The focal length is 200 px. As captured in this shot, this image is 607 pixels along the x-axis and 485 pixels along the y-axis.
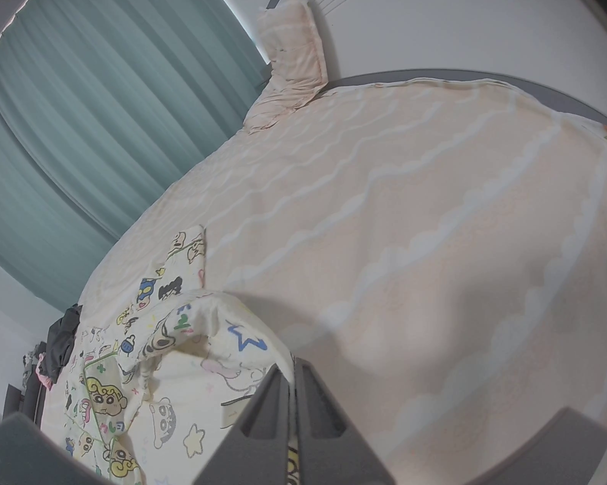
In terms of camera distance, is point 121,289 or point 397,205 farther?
point 121,289

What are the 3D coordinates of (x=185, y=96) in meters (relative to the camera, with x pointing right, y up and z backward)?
(-0.732, 0.964, -0.985)

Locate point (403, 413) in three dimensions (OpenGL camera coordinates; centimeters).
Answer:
(4.6, -7.3, -6.3)

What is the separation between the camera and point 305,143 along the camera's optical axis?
330 mm

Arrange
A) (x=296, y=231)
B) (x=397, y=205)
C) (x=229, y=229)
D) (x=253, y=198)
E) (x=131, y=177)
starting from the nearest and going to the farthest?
(x=397, y=205) < (x=296, y=231) < (x=229, y=229) < (x=253, y=198) < (x=131, y=177)

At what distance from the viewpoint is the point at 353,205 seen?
168mm

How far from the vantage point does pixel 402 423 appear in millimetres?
61

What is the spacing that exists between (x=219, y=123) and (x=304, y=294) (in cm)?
146.6

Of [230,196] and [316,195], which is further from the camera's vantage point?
[230,196]

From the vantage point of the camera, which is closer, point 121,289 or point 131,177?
point 121,289

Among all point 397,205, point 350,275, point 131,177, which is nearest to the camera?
point 350,275

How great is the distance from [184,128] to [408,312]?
60.38 inches

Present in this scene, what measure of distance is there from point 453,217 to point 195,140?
1.502 metres

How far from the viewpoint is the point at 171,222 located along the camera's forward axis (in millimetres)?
419

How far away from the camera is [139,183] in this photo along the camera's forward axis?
113.5 cm

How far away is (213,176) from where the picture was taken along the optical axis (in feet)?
1.582

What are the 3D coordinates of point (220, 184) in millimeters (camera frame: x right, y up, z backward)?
(-171, 123, -388)

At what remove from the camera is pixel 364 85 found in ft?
1.532

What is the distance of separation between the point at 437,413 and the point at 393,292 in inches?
2.57

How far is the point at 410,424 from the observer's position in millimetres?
59

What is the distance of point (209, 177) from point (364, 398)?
1.915 ft

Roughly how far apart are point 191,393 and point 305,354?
92mm

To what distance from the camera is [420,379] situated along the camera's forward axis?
0.232 feet
